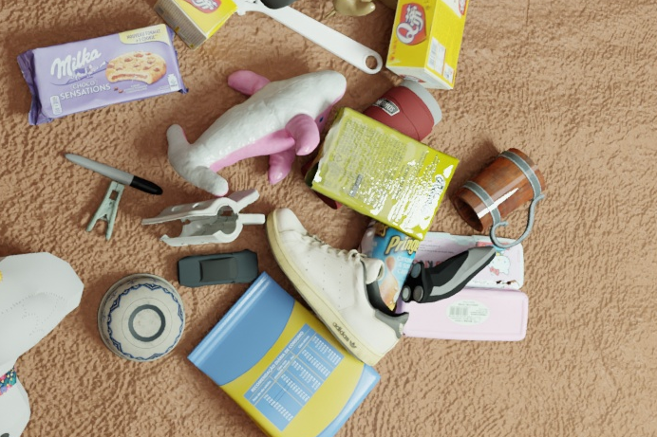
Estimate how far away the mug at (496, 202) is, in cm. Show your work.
Endpoints: (472, 227), (538, 171)
Real size ≈ 12.5 cm
Size in pixels = √((538 − 472)² + (227 − 171)²) = 87 px
Focal length ≈ 870 px
Distance = focal length × real size ÷ size in pixels = 870 × 12.5 ÷ 87 = 125.0 cm
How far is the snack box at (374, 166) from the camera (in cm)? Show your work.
Endpoints: (322, 142), (442, 200)
Real size ≈ 17.6 cm
Size in pixels = √((442 − 322)² + (200 − 142)²) = 133 px
Distance = focal length × real size ÷ size in pixels = 870 × 17.6 ÷ 133 = 115.1 cm
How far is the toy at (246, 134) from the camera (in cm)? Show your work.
Endpoints: (195, 186), (331, 70)
Real size ≈ 24.0 cm
Size in pixels = √((331 − 195)² + (186 − 70)²) = 179 px
Distance = focal length × real size ÷ size in pixels = 870 × 24.0 ÷ 179 = 116.6 cm
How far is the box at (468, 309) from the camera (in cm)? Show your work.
Endpoints: (398, 305), (528, 304)
Real size ≈ 18.6 cm
Size in pixels = √((528 − 398)² + (305 − 304)²) = 130 px
Distance = focal length × real size ÷ size in pixels = 870 × 18.6 ÷ 130 = 124.5 cm
